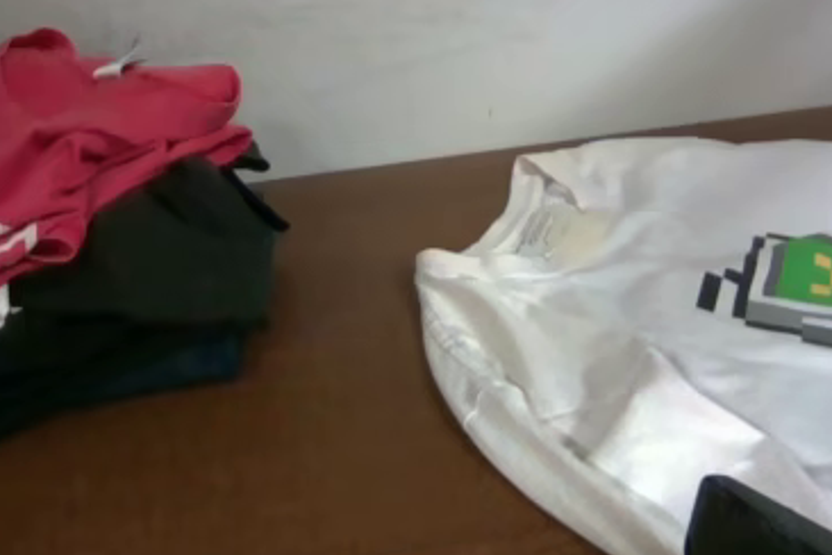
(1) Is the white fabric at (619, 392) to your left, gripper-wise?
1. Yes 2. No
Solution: 2
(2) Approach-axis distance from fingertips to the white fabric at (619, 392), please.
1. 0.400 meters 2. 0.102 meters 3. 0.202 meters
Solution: 3
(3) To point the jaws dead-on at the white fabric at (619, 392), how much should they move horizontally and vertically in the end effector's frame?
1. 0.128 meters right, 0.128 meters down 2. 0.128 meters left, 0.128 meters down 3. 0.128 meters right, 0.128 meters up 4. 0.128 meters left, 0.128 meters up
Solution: 1
